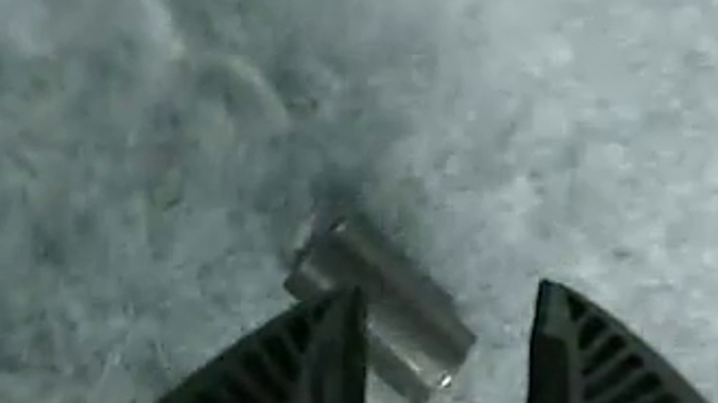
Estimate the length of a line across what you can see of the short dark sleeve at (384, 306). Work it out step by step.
Real span ≈ 4.0 cm
Edges: (302, 230), (456, 373)
Span in the image = √((456 − 302)² + (373 − 230)²) = 210 px
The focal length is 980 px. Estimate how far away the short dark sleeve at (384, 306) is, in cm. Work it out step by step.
Distance from the camera = focal length × real span ÷ span in the image = 980 × 4.0 ÷ 210 = 18.7 cm
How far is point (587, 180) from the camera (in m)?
0.21
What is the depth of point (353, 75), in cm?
20.2
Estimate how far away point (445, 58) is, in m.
0.21
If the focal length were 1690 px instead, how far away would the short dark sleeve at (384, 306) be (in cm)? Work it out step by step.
Distance from the camera = focal length × real span ÷ span in the image = 1690 × 4.0 ÷ 210 = 32.2 cm
